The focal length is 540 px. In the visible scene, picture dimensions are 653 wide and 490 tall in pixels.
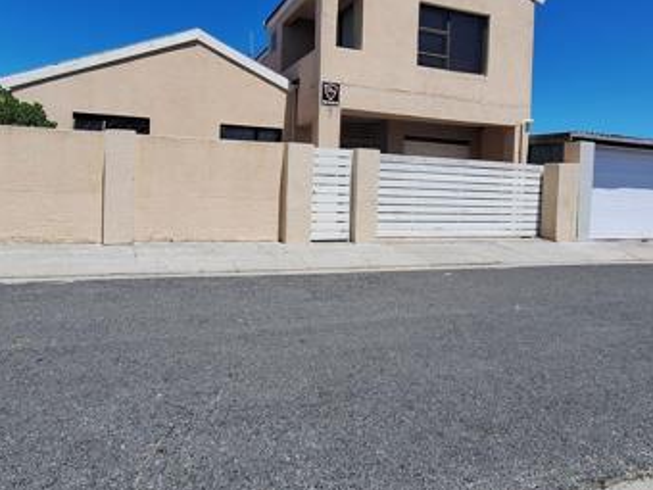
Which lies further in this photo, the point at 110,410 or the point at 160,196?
the point at 160,196

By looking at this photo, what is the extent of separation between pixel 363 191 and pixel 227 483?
8734 mm

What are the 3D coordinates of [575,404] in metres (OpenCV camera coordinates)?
(1.74, 1.10, 3.93)

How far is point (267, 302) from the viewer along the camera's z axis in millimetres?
6539

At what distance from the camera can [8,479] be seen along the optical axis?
8.76 ft

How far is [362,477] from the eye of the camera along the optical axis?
2.88 metres

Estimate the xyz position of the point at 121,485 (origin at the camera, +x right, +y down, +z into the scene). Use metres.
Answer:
(-0.99, 1.15, 2.69)

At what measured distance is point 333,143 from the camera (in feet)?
42.1

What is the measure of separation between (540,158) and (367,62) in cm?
612

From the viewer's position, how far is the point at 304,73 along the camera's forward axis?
14.0 metres

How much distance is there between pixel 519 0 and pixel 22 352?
15.4 metres

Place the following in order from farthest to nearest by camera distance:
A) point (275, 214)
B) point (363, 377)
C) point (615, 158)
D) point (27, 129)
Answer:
1. point (615, 158)
2. point (275, 214)
3. point (27, 129)
4. point (363, 377)

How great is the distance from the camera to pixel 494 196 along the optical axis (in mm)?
12779

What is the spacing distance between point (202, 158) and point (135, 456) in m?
7.71

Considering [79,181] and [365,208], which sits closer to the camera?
[79,181]

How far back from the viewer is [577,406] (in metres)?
3.90

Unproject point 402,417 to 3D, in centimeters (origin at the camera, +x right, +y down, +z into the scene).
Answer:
(48, 109, 356)

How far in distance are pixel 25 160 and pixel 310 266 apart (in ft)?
17.2

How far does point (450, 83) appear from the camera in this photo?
14207 millimetres

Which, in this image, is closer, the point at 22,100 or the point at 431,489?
the point at 431,489

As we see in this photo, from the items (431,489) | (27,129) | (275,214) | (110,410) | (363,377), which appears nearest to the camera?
(431,489)

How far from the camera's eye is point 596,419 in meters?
3.71

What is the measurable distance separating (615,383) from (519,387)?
836mm
